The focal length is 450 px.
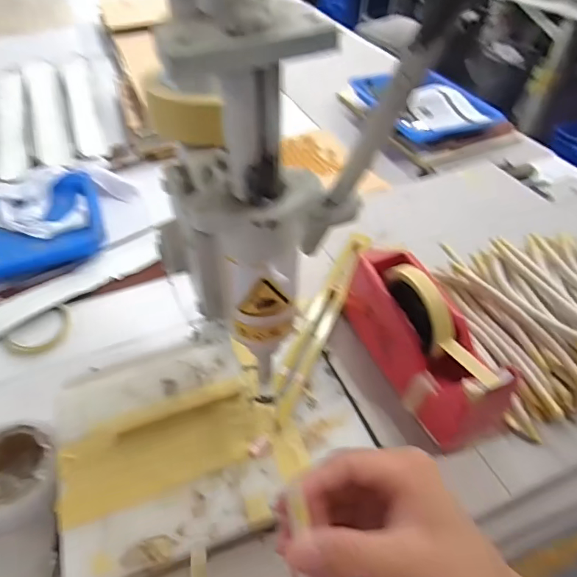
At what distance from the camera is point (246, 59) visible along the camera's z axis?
210 millimetres

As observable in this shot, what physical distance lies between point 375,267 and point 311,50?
293 mm

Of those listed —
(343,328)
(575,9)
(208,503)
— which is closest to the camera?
(208,503)

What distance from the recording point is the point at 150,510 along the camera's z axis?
401mm

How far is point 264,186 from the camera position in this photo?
0.873 ft

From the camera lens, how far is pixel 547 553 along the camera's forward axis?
1.071m

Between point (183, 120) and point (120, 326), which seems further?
point (120, 326)

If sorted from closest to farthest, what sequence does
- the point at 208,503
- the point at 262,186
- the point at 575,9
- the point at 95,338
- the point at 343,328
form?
the point at 262,186
the point at 208,503
the point at 343,328
the point at 95,338
the point at 575,9

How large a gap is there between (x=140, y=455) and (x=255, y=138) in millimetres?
346

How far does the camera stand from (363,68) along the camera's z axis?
1.222m

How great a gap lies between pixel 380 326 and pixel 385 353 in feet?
0.095

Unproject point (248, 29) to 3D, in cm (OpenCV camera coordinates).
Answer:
(-1.9, -12.1, 20.6)

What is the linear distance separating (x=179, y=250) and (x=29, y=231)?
51.6 centimetres

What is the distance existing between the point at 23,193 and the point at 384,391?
0.675 meters

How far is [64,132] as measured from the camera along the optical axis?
0.886 metres

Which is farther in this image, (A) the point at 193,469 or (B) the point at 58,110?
(B) the point at 58,110

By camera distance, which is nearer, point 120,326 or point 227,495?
point 227,495

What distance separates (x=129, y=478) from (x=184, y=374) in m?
0.116

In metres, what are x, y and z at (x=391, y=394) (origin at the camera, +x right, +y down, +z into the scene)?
(0.107, 0.110, 0.484)

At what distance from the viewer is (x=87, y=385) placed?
485mm

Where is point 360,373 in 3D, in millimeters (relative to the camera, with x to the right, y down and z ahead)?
(78, 93, 501)

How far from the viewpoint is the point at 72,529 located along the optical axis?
0.386 m

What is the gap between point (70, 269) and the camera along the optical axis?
662 millimetres
